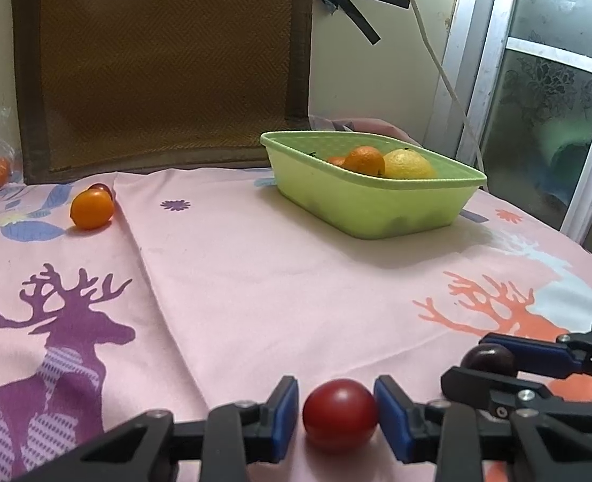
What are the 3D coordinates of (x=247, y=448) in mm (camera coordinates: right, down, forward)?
(-14, 54, 95)

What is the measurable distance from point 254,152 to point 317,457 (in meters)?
0.404

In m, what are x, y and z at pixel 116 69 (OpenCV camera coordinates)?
(-0.215, -0.207, 0.406)

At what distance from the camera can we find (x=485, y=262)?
0.288 metres

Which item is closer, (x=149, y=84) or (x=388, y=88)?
(x=149, y=84)

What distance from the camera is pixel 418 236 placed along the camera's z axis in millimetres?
317

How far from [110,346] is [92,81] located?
14.47 inches

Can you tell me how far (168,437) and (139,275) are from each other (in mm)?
153

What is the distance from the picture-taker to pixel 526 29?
0.506 meters

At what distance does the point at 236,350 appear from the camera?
0.580 ft

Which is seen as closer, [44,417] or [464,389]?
[44,417]

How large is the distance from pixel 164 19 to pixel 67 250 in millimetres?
313

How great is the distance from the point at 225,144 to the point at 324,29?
0.224 meters

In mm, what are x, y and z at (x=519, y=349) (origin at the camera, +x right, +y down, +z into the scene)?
(109, 51, 168)

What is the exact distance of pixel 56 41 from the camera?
0.357 metres

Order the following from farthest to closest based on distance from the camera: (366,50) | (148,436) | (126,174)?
(366,50)
(126,174)
(148,436)

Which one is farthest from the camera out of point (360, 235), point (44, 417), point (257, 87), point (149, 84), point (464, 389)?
point (257, 87)

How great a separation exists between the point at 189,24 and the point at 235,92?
0.361ft

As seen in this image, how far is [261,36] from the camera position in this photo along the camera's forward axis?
1.515ft

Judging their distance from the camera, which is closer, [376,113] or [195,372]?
[195,372]

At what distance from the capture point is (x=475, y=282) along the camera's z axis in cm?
25.8

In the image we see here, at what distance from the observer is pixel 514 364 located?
16.5 cm

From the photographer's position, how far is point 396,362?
0.184 meters
